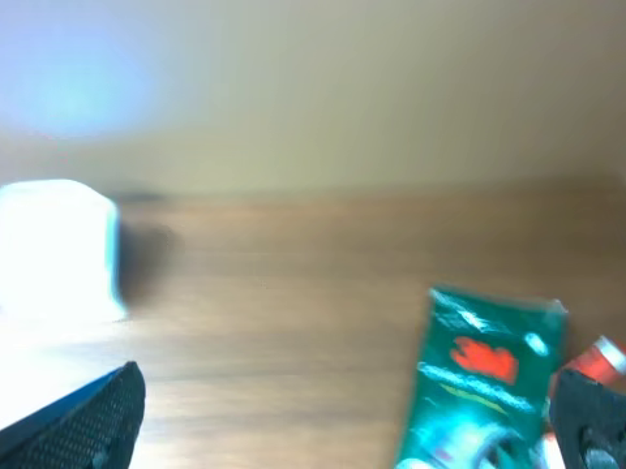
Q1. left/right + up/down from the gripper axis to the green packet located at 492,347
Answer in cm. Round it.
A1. right: 15 cm, down: 23 cm

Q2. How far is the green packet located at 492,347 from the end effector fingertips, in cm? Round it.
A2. about 41 cm

